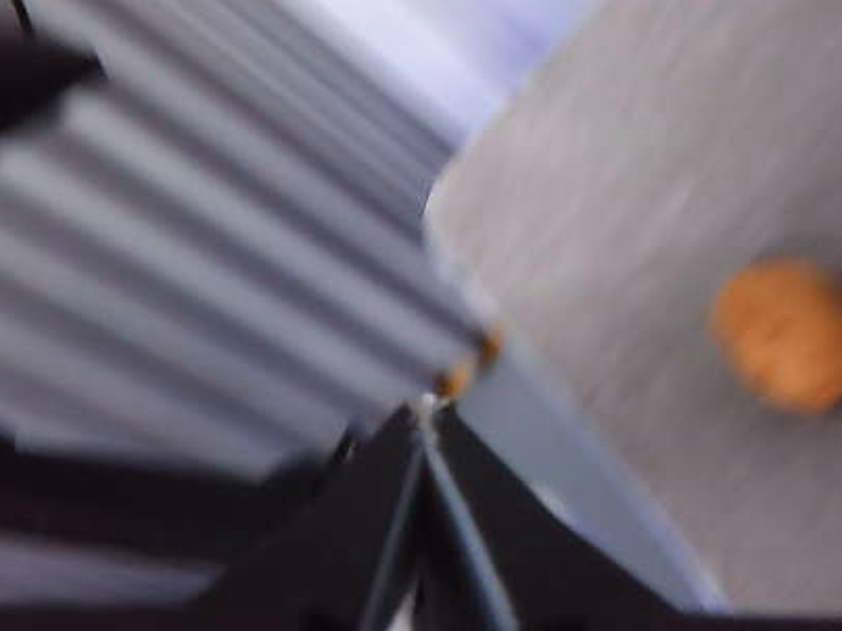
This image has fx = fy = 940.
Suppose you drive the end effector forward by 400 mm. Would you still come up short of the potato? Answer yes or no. No
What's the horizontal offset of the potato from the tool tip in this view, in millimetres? Best guess: 174 mm to the right.
